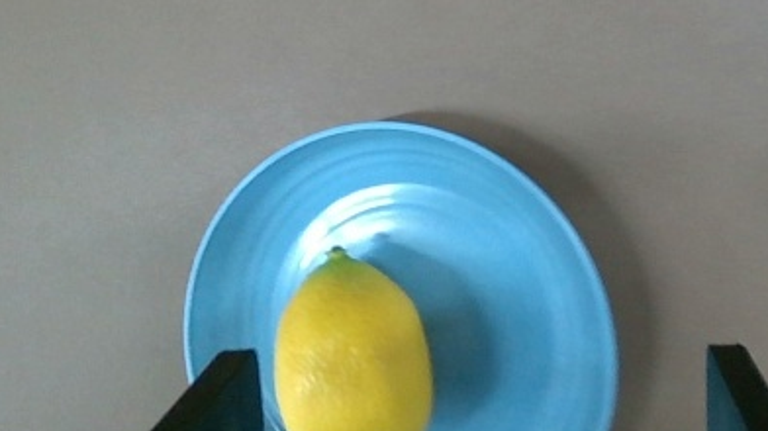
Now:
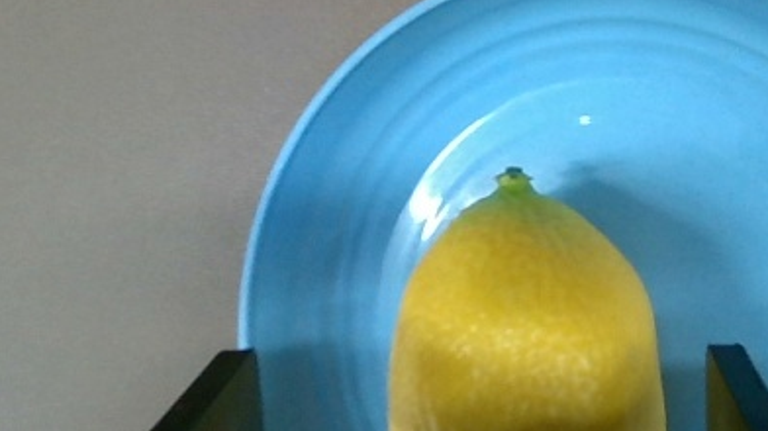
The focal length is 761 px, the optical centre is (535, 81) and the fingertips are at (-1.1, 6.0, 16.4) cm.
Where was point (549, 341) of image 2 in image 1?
[351, 343]
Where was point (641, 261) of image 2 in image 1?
[412, 286]
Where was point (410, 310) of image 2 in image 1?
[281, 327]
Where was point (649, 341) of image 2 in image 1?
[413, 333]
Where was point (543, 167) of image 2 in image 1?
[360, 236]
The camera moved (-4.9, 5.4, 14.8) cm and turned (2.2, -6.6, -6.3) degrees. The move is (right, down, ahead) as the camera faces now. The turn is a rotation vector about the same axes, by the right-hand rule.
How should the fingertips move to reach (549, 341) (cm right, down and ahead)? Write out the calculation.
In image 1: (351, 343)
Lens distortion: small
Without the rotation = (351, 343) rotated by (-2.2, 6.6, 6.3) degrees = (411, 353)
Parallax in x = 411 − 549 = -138 px
Pixels from centre = 411 − 535 = -124 px
Depth = (focal length × move right − pixels from centre × move ahead) / parallax = (761 × (-4.9) − (-124) × 14.8) / (-138) = (-3728.9 − (-1835.2)) / (-138) = -1893.7 / (-138) = 13.7 cm
Right of the camera = (x − centre x) × depth / focal length = (549 − 535) × 13.7 / 761 = 0.3 cm
Down from the camera = (y − centre y) × depth / focal length = (341 − 81) × 13.7 / 761 = 4.7 cm
From the fingertips = (right, down, depth) − fingertips = (0.3, 4.7, 13.7) − (-1.1, 6.0, 16.4) = (1.4, -1.3, -2.7) cm
Between the fingers? maybe
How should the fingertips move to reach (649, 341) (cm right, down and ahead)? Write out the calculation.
In image 1: (413, 333)
Lens distortion: small
Without the rotation = (413, 333) rotated by (-2.2, 6.6, 6.3) degrees = (472, 352)
Parallax in x = 472 − 649 = -177 px
Pixels from centre = 472 − 535 = -63 px
Depth = (focal length × move right − pixels from centre × move ahead) / parallax = (761 × (-4.9) − (-63) × 14.8) / (-177) = (-3728.9 − (-932.4)) / (-177) = -2796.5 / (-177) = 15.8 cm
Right of the camera = (x − centre x) × depth / focal length = (649 − 535) × 15.8 / 761 = 2.4 cm
Down from the camera = (y − centre y) × depth / focal length = (341 − 81) × 15.8 / 761 = 5.4 cm
From the fingertips = (right, down, depth) − fingertips = (2.4, 5.4, 15.8) − (-1.1, 6.0, 16.4) = (3.5, -0.6, -0.6) cm
Between the fingers? maybe
